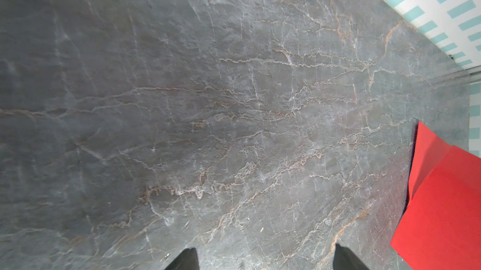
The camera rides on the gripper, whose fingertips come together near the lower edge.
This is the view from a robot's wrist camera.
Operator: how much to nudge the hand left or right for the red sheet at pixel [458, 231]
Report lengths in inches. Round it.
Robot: About 10 in right, I think.
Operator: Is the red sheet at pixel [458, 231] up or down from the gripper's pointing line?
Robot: Move the gripper down.
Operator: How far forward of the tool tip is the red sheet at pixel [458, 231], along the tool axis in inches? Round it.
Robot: Close to 5 in.
